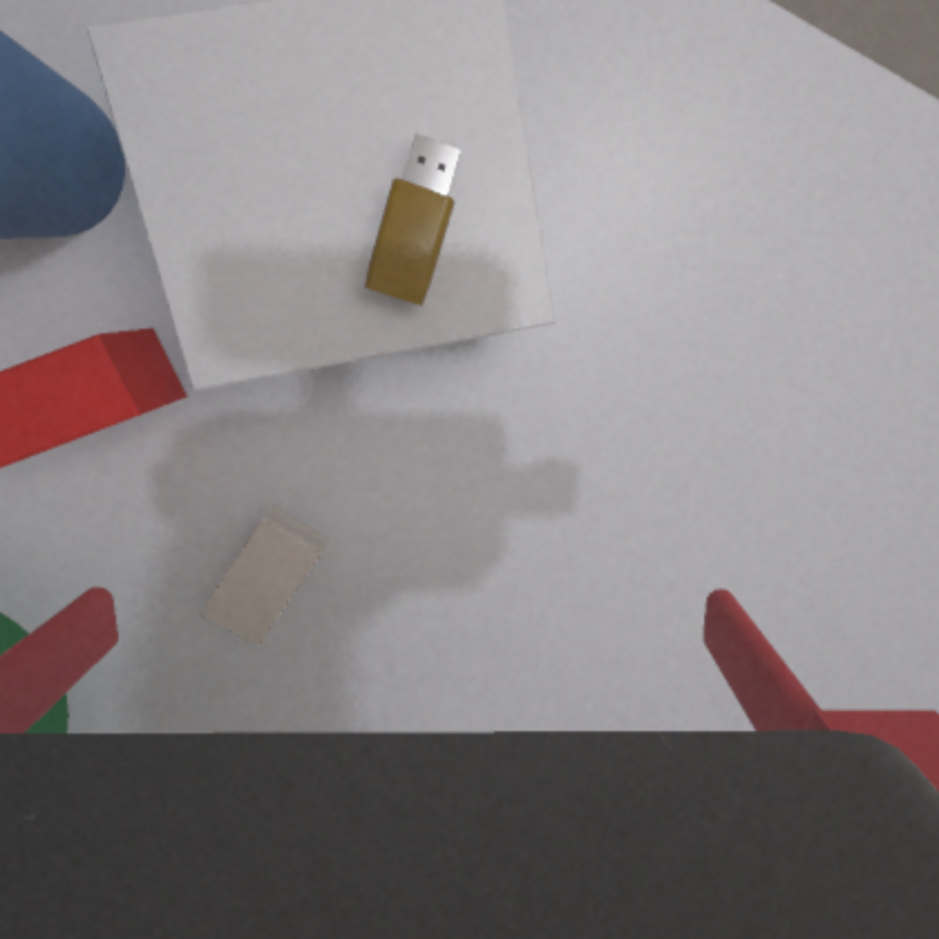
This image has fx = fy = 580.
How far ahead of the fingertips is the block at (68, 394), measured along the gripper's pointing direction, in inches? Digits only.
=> 3.4
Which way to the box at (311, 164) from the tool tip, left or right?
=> left
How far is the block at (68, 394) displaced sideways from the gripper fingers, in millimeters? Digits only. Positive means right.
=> -118
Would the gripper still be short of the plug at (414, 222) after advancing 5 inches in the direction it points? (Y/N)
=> N.
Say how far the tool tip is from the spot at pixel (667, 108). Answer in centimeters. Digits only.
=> 19.8
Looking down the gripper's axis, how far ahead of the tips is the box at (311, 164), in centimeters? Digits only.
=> 6.7
